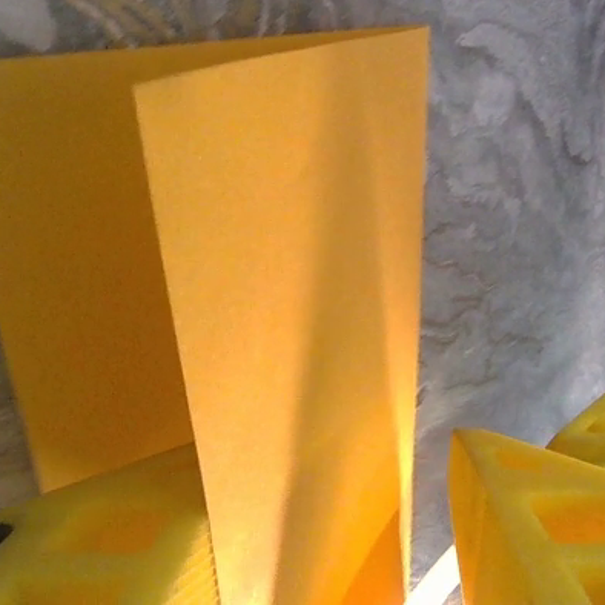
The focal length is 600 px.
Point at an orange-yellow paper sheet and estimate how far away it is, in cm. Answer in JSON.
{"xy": [195, 214], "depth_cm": 6.1}
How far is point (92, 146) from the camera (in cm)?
7.6
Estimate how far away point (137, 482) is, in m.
0.07
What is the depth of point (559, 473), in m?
0.07
